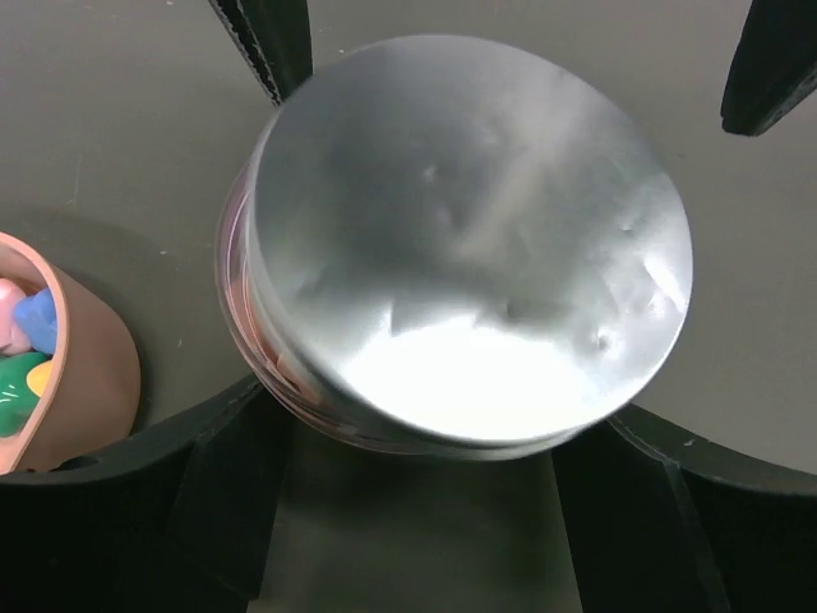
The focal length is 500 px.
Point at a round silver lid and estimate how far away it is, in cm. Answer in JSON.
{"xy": [469, 252], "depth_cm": 8.1}
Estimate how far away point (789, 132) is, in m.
0.184
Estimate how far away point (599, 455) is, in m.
0.101
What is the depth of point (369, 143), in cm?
8.4
